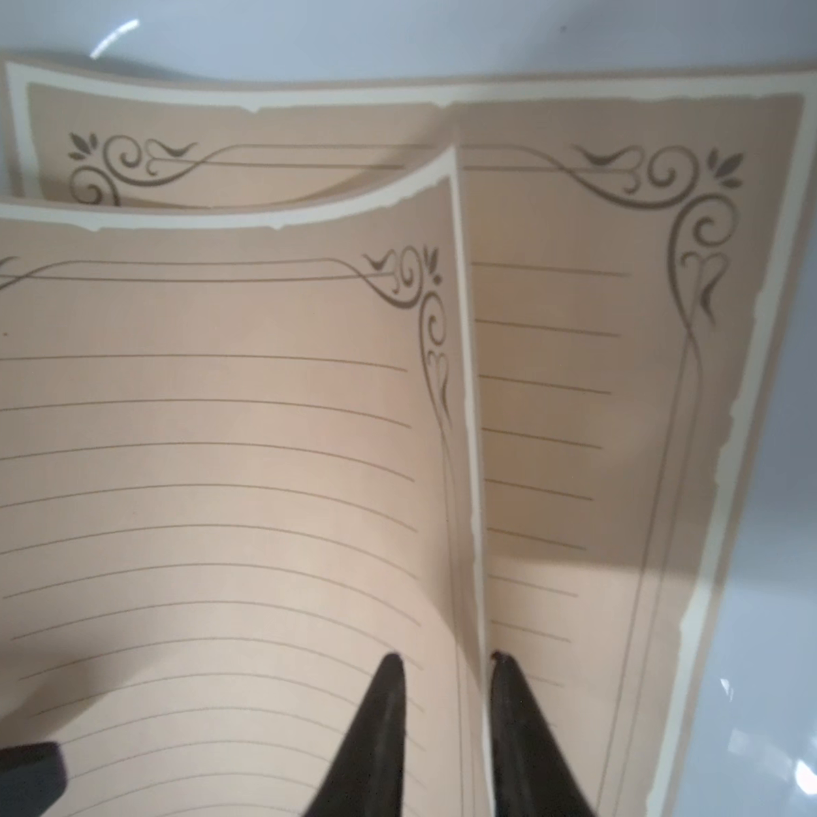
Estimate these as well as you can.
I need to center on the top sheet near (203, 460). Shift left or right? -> left
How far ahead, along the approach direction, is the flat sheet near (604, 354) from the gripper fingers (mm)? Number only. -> 32
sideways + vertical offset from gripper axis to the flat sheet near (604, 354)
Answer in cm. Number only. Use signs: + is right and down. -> (3.4, -5.4)
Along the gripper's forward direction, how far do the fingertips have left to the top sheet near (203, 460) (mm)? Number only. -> 42
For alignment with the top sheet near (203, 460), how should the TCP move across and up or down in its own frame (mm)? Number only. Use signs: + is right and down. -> (-66, -22)
